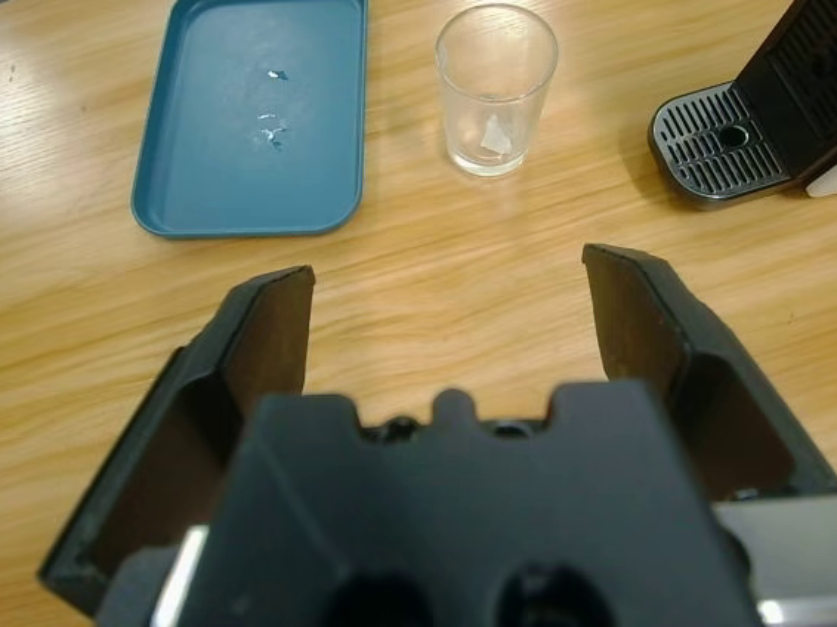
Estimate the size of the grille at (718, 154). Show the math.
True size ≈ 8.2 cm
Edge pixels: (685, 94), (740, 194)
Size in the image = √((740 − 685)² + (194 − 94)²) = 114 px
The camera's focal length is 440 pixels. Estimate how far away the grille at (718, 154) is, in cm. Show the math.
Distance from the camera = focal length × true size ÷ size in the image = 440 × 8.2 ÷ 114 = 31.6 cm
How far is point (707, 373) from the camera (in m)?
0.072
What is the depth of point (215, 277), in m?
0.315
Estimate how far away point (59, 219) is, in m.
0.331
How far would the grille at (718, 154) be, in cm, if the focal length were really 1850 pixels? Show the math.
Distance from the camera = focal length × true size ÷ size in the image = 1850 × 8.2 ÷ 114 = 133.1 cm
